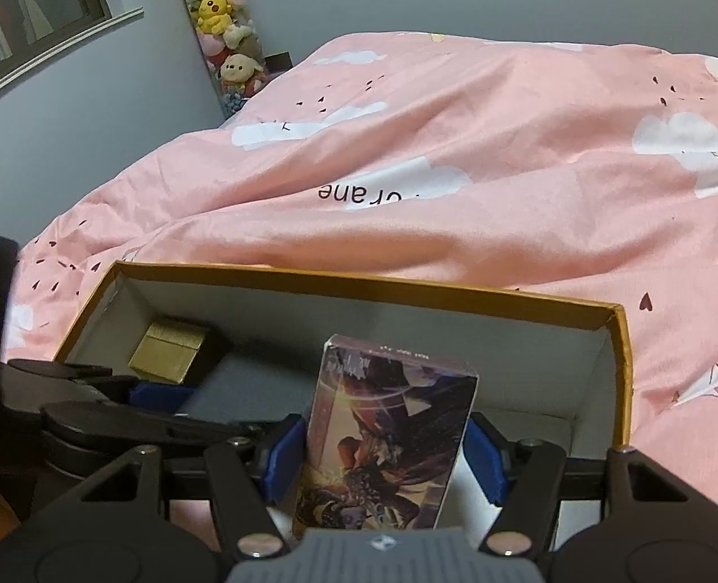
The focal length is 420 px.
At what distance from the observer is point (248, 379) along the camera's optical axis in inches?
10.37

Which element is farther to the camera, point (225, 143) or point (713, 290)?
point (225, 143)

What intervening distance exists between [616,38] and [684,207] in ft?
4.794

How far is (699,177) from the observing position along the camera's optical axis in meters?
0.309

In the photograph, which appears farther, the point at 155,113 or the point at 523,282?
the point at 155,113

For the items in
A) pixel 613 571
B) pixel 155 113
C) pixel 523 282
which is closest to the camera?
pixel 613 571

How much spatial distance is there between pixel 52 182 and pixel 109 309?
1.280 m

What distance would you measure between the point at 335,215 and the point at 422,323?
0.193 meters

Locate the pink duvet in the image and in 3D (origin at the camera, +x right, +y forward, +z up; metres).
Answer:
[506,196], at (0.115, 0.315, 0.076)

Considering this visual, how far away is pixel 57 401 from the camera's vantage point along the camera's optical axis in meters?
0.136

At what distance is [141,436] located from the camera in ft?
0.388

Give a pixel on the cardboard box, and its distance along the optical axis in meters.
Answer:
(365,283), 0.180 meters

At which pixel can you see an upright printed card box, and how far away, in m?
(388,439), 0.132 m

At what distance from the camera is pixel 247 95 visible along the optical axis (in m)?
1.723

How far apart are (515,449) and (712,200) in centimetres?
37.6

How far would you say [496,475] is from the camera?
0.306 ft

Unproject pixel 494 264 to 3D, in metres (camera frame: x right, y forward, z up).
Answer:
(0.096, 0.292, 0.020)

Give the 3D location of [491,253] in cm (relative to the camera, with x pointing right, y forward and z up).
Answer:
(9.3, 29.1, 2.8)

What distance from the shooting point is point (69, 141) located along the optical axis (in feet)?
3.765

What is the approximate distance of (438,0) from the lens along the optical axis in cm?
136.6
